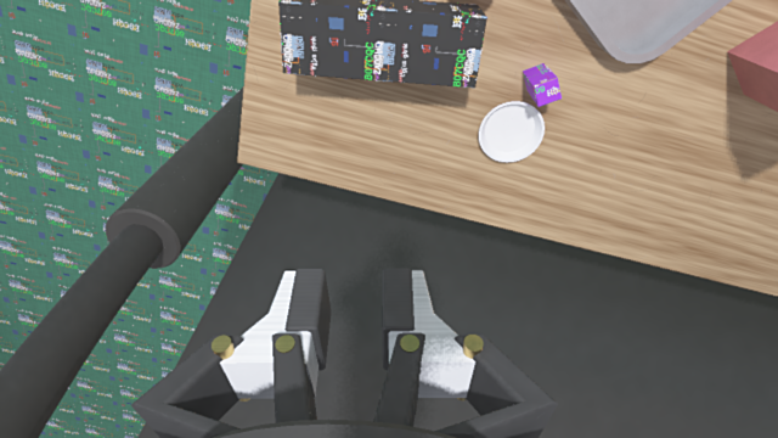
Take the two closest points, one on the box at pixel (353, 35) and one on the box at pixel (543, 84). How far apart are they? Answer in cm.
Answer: 5.3
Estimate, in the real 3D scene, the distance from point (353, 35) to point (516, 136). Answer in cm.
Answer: 20.4
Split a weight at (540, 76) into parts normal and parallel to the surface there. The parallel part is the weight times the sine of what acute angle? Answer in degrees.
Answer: 90
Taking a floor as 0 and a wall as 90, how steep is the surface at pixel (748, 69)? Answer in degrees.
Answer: 90
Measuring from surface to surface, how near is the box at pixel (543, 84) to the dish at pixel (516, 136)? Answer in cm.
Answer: 0.9
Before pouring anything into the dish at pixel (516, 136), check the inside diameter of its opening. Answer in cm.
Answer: 6.1
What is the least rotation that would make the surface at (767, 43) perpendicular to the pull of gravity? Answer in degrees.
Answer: 90
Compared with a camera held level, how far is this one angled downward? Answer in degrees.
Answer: 57
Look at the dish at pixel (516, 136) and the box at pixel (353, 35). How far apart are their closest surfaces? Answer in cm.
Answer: 4.6
